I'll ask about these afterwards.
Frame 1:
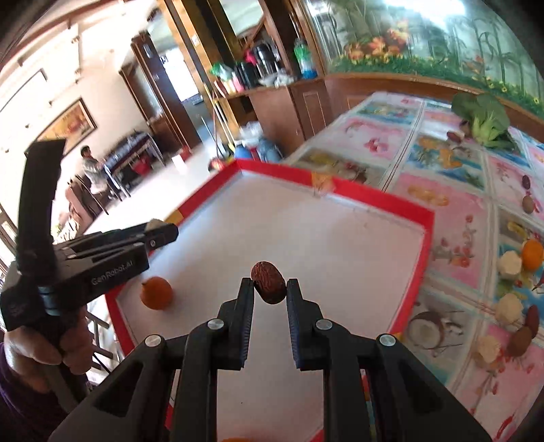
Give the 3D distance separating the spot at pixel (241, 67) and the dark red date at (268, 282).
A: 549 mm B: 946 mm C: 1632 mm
C
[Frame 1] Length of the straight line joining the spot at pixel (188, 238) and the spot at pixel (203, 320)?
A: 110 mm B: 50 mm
A
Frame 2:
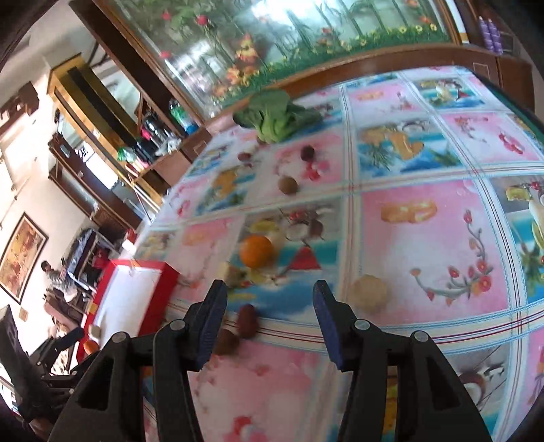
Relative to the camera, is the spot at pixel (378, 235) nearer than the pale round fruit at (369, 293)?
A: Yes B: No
B
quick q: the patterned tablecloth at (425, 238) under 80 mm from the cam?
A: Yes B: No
B
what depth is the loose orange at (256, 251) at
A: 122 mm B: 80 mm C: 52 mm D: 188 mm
D
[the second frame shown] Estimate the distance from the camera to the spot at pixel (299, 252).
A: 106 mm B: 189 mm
B
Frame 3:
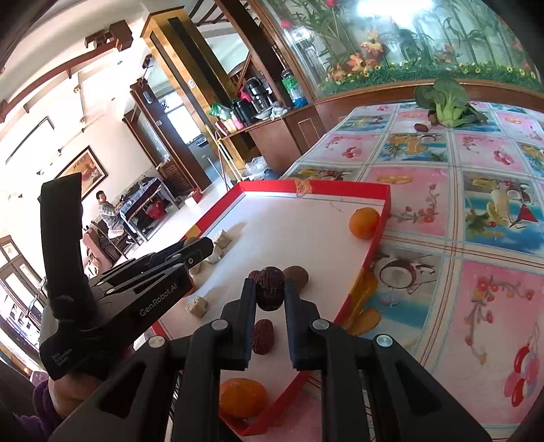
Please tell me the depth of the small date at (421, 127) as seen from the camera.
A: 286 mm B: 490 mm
A
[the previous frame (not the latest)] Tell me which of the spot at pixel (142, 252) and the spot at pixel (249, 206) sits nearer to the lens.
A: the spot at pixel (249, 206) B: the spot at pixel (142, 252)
A
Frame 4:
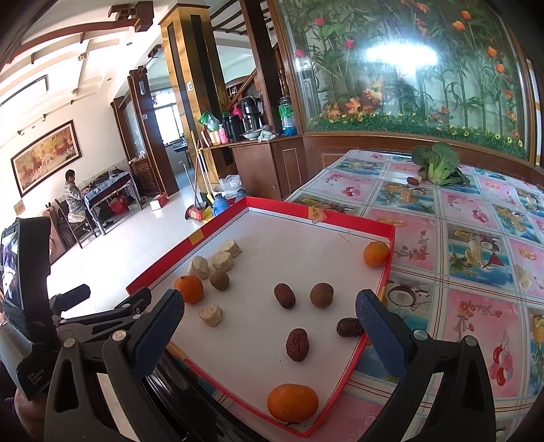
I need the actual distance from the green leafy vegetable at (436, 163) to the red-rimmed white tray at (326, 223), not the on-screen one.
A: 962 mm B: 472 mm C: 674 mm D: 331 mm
D
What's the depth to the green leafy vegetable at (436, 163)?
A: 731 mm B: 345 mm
B
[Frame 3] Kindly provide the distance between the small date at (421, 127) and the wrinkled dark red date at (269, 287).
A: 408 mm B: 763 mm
A
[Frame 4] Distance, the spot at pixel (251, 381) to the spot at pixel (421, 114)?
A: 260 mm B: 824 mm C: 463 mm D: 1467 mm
D
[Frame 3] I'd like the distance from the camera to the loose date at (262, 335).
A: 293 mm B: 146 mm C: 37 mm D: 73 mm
B
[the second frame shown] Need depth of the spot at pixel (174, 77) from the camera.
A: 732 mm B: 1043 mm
B
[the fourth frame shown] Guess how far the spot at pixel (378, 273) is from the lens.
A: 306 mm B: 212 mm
B
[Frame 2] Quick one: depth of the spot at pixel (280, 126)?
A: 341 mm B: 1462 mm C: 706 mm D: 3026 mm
A
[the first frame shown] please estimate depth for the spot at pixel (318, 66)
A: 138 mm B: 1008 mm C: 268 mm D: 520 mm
B
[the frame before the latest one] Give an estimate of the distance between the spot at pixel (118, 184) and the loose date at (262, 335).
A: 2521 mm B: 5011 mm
B
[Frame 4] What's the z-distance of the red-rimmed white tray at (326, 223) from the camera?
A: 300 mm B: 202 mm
A
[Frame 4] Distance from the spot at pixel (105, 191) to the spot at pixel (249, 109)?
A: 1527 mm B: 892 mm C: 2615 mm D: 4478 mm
C
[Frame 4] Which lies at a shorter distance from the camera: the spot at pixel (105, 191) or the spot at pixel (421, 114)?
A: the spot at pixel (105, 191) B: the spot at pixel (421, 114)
B
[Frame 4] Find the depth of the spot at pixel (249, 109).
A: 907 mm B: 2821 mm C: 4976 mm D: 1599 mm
D
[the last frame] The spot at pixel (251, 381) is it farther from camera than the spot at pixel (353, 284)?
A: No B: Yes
A
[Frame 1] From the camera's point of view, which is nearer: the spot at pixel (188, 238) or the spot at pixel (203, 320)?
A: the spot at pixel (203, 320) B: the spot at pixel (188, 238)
A
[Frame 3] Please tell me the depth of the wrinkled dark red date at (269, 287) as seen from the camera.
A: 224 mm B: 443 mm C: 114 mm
C
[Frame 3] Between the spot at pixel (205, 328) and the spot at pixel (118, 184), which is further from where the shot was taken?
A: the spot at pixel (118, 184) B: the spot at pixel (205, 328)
A
